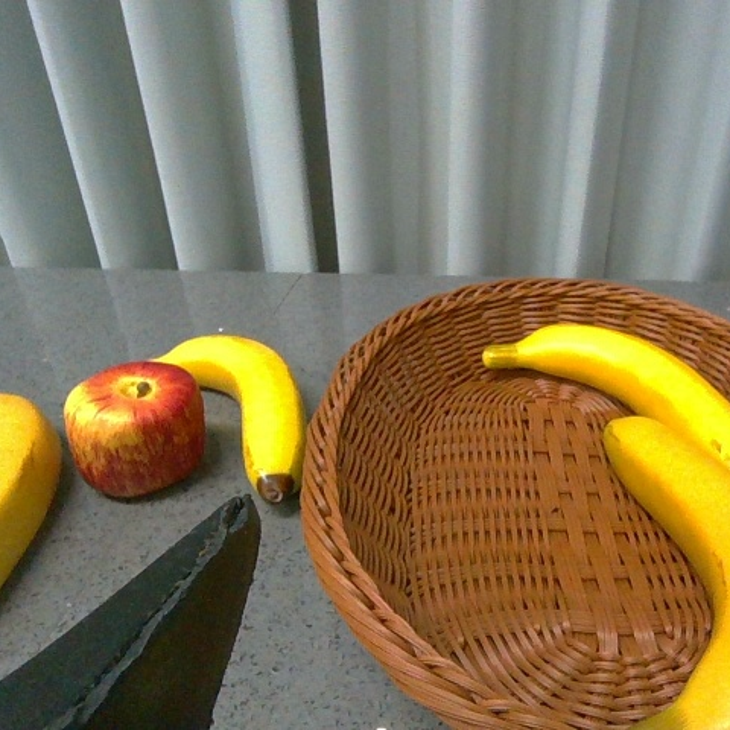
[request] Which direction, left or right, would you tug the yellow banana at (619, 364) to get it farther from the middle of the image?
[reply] right
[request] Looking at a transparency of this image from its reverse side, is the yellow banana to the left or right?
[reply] left
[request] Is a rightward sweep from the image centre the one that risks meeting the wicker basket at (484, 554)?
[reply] yes
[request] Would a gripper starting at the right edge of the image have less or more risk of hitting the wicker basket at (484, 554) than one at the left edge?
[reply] more
